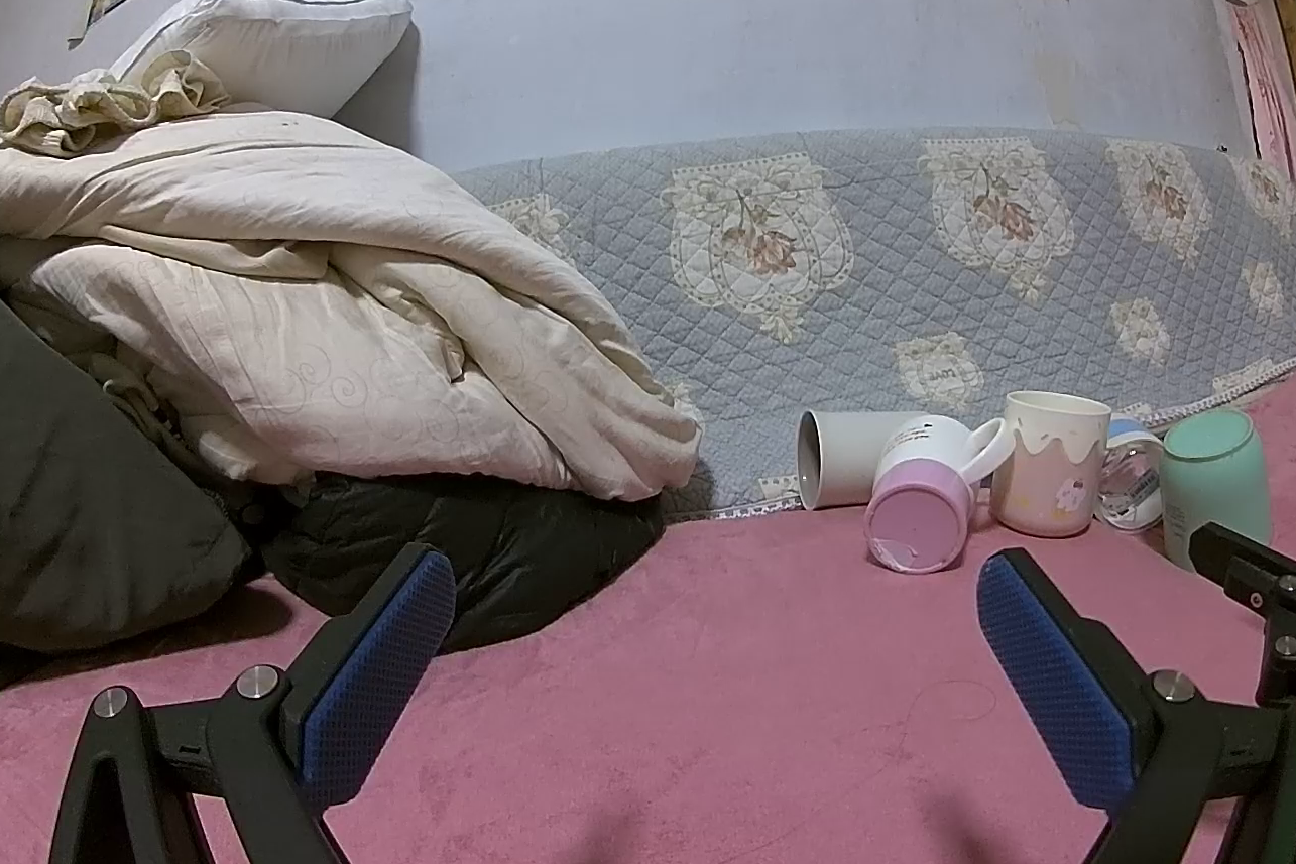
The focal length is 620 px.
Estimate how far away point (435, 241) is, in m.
0.348
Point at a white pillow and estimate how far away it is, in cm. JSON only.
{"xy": [285, 48], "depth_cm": 40.8}
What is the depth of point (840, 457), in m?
0.451
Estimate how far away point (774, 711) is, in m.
0.234
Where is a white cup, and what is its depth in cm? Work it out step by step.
Location: (840, 445)
Edges: (856, 504), (857, 412)
Apparent span = sqrt((857 - 856)**2 + (504 - 412)**2) = 92 px
Real span ~ 7.1 cm
Depth = focal length * real span / apparent span = 620 * 7.1 / 92 = 47.8 cm
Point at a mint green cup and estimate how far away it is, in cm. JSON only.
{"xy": [1215, 477], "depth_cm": 29.2}
